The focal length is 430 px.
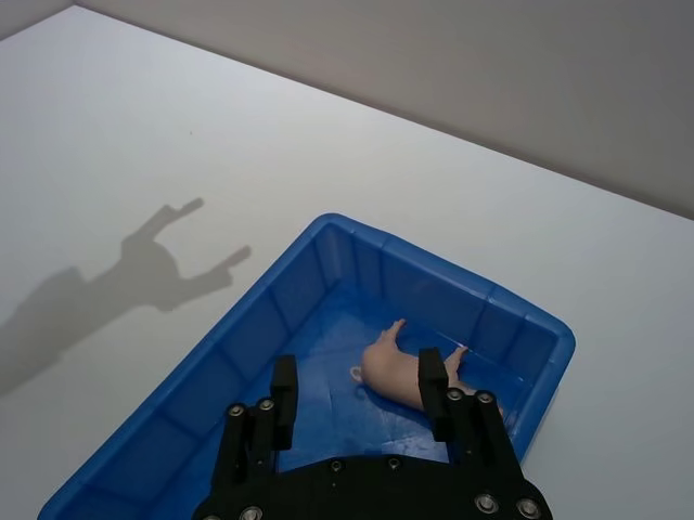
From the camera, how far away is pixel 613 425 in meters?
0.266

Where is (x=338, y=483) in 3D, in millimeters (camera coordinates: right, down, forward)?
(-2, 56, 106)

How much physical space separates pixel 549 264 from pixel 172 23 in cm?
61.0

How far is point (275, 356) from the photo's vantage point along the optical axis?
0.313 meters

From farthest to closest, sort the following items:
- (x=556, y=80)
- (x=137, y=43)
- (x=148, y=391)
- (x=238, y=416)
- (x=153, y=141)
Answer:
(x=137, y=43), (x=153, y=141), (x=556, y=80), (x=148, y=391), (x=238, y=416)

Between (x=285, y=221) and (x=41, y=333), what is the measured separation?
0.230 m

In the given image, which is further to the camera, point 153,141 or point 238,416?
point 153,141

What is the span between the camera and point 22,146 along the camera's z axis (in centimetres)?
51.6

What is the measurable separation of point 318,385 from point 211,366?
0.079 metres

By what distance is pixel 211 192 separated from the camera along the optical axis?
0.437 metres

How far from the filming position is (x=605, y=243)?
0.345 m

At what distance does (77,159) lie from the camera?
489mm

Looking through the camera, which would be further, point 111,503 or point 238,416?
point 111,503

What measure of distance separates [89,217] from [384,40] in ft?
1.148

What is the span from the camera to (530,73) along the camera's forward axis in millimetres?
358

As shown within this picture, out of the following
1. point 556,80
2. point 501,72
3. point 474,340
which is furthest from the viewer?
point 501,72

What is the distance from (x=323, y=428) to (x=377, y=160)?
0.264 metres

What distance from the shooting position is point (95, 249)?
411 millimetres

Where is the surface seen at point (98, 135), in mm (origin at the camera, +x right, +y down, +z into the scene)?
(-296, -150, 508)

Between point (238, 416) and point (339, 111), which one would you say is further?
point (339, 111)

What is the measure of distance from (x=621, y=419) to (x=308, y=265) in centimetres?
22.6

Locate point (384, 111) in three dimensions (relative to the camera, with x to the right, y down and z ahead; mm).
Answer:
(45, -171, 487)

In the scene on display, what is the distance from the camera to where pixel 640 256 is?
1.097 ft
